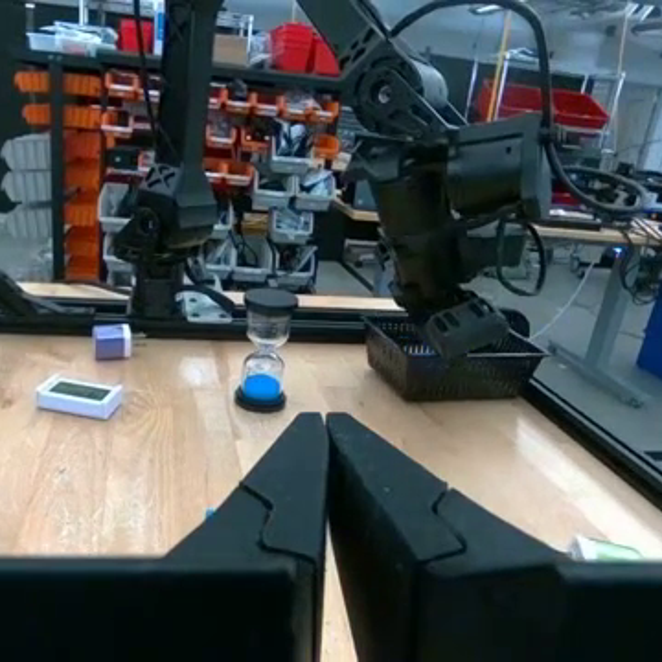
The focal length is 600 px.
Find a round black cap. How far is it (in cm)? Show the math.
Pixel: (267, 300)
Endpoints: (245, 301), (296, 301)
Size in the image = 296 - 245 = 51 px
Real size ≈ 4.3 cm
Distance = focal length × real size / size in the image = 600 × 4.3 / 51 = 50.6 cm
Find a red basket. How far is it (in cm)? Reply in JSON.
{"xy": [291, 35], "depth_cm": 205.7}
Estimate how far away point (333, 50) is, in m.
0.465
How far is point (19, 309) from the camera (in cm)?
62.2
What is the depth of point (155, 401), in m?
0.517
